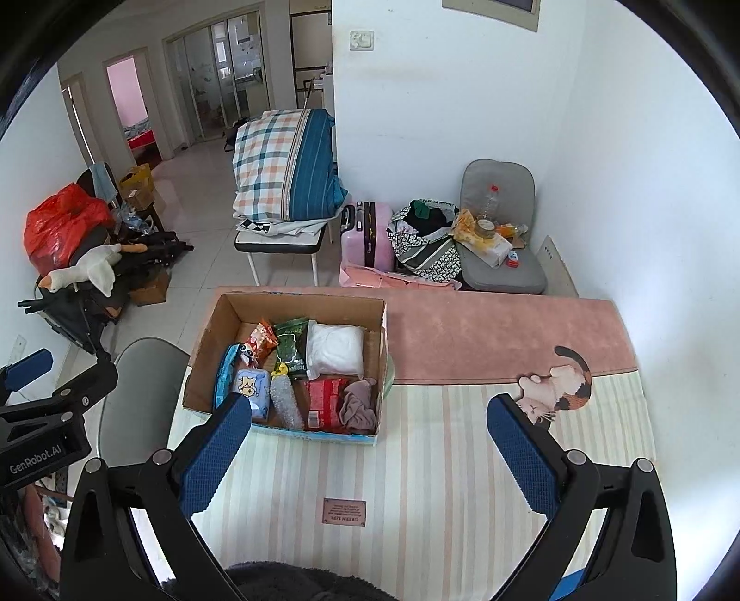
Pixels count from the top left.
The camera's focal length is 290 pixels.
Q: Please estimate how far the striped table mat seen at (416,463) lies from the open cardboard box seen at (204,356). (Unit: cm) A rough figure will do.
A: 44 centimeters
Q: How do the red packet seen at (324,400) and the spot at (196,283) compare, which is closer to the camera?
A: the red packet seen at (324,400)
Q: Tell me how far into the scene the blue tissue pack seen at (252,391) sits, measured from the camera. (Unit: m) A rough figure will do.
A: 0.49 meters
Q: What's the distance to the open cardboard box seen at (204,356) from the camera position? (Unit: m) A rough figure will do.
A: 0.47 meters
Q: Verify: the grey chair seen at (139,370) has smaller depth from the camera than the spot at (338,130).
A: yes
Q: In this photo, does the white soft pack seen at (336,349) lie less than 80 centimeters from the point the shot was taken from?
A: yes
